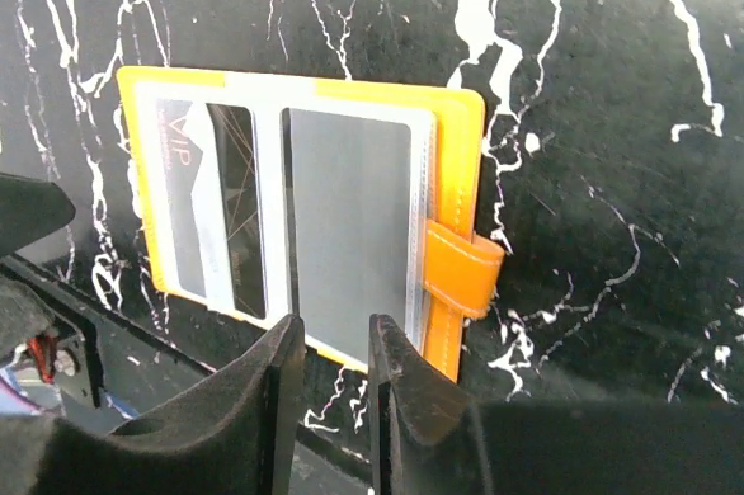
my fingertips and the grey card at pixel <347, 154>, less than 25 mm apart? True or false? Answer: False
